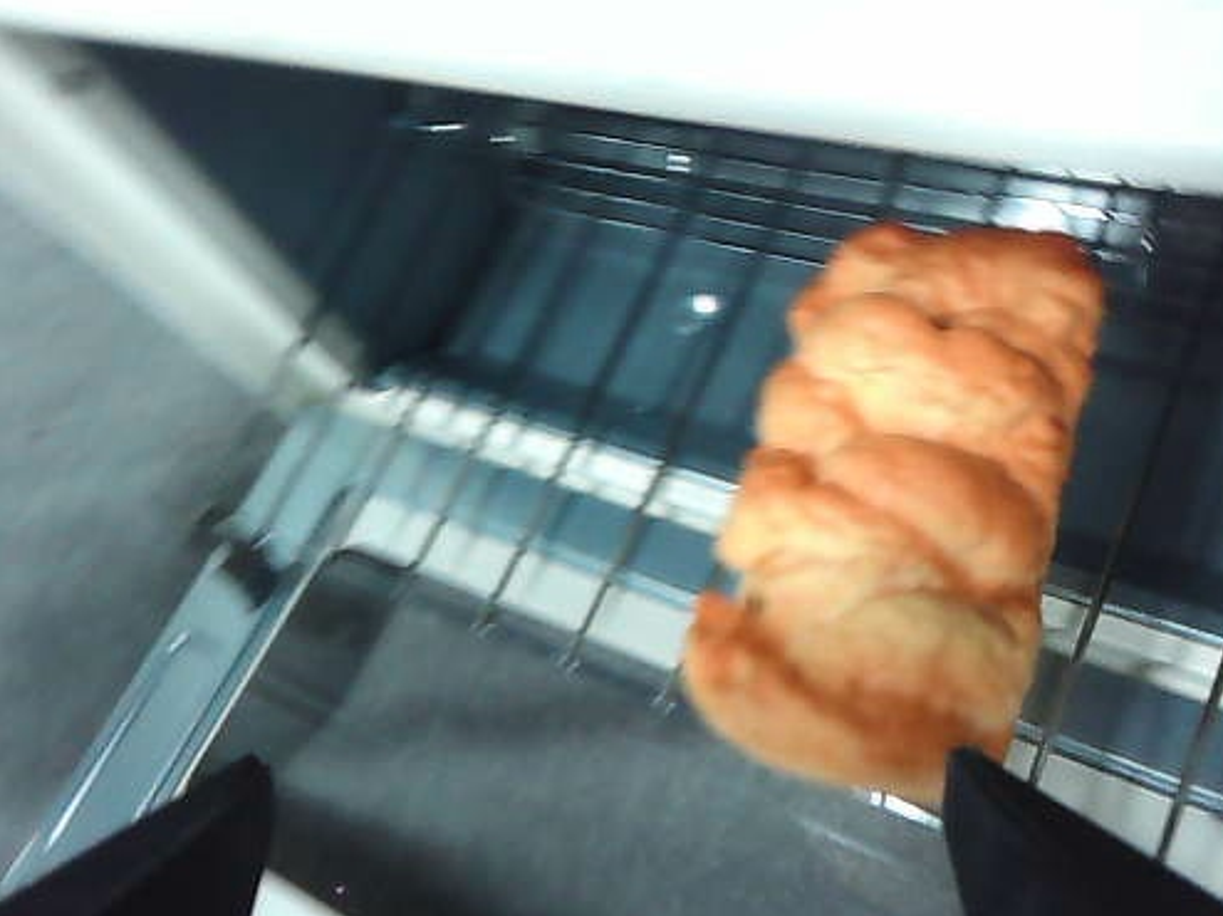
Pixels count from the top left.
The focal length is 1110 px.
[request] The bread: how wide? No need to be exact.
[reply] 5 cm
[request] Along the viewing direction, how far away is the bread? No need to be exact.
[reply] 18 cm
